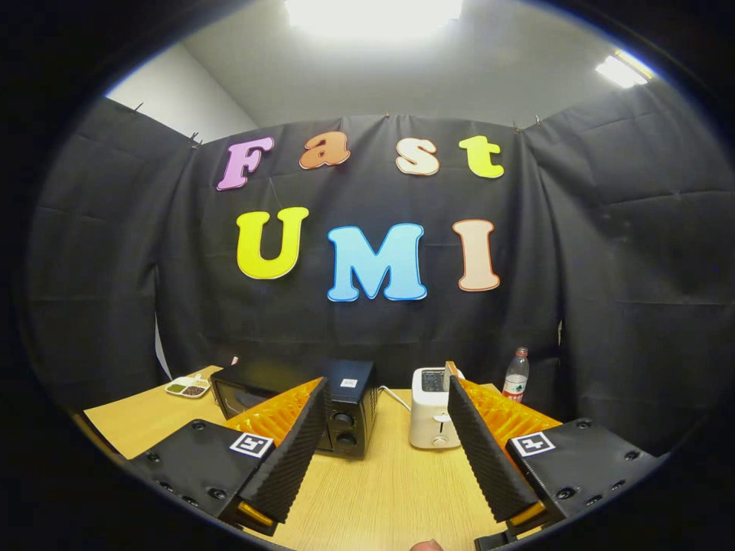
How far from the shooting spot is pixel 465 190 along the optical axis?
2.911 feet

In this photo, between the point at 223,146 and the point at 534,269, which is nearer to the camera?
the point at 534,269

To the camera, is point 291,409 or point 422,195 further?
point 422,195

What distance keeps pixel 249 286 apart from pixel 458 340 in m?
0.84

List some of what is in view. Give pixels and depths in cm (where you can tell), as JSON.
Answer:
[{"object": "upright clear bottle", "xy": [516, 375]}, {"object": "glass door", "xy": [239, 396]}, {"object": "white toaster", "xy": [433, 417], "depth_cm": 36.1}, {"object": "wooden counter", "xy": [388, 489]}, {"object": "small white tray", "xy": [187, 387]}, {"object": "oven", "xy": [350, 409], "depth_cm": 35.6}]

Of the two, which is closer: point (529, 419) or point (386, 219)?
point (529, 419)

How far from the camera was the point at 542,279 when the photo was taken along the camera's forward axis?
2.479 feet

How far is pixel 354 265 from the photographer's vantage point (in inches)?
35.01

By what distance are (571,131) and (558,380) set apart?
117.0 centimetres

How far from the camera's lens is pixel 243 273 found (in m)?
0.93

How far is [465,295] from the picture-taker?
2.790 feet

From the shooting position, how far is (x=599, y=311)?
499 millimetres

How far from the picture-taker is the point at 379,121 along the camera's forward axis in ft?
3.10

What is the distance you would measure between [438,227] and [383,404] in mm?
714

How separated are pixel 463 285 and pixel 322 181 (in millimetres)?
730

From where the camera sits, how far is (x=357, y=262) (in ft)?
2.92

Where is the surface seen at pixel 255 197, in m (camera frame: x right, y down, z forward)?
(-0.503, -0.389, 0.957)

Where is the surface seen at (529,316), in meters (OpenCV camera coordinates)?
(0.608, 0.179, 0.776)
